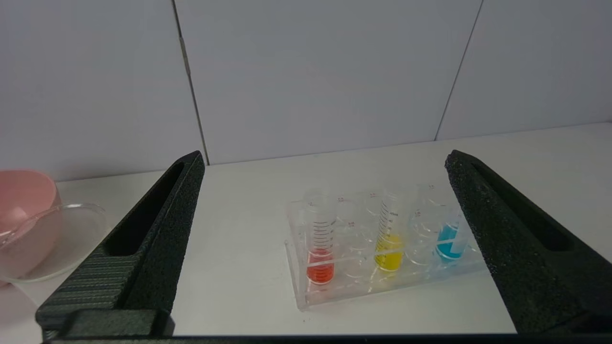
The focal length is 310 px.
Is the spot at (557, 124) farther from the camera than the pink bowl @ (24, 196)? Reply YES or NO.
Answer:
YES
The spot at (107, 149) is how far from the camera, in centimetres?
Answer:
44.6 cm
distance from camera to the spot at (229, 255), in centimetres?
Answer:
37.7 cm
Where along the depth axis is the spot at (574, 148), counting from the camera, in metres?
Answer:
0.562 m
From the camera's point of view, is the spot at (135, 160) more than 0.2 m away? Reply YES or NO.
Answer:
YES
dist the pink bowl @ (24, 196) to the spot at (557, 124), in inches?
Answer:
35.3 in
